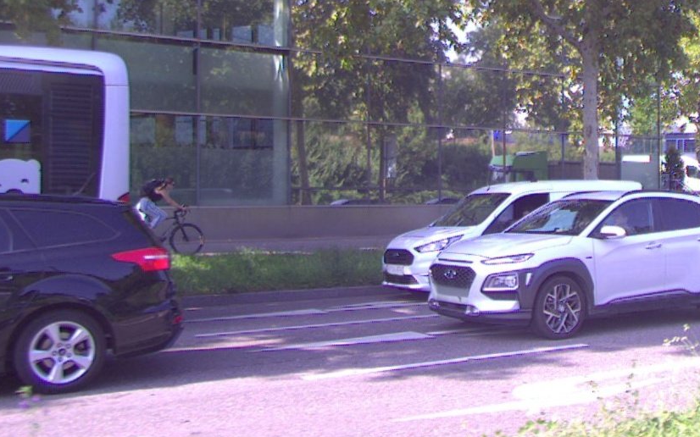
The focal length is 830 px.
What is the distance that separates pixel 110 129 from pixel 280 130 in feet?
51.4

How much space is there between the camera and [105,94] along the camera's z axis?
31.2 feet

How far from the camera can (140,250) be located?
278 inches

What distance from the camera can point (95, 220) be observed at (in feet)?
22.7

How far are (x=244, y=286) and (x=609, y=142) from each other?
27809mm

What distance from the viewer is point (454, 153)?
230 feet

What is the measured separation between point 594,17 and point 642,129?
1471cm

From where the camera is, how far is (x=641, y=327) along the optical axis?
8927 mm

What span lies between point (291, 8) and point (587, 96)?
46.0 ft

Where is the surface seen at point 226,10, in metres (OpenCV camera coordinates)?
(-4.79, -7.96, 33.89)

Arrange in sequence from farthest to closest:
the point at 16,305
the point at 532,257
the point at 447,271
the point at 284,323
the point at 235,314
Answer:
the point at 235,314 > the point at 284,323 > the point at 447,271 > the point at 532,257 > the point at 16,305

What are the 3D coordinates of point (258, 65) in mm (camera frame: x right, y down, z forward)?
(-3505, -5781, 33347)

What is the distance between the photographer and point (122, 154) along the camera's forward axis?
381 inches

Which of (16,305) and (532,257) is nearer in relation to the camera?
(16,305)

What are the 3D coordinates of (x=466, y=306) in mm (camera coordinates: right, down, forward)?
(1227, 884, 8693)

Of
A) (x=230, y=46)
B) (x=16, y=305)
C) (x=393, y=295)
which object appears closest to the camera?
(x=16, y=305)

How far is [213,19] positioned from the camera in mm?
30405

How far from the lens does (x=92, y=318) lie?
696 centimetres

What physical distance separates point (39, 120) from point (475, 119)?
106 feet

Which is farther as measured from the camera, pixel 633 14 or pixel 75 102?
pixel 633 14

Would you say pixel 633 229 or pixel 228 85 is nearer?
pixel 633 229

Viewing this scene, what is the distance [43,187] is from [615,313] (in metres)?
6.60

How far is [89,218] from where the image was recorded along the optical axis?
7.08 m
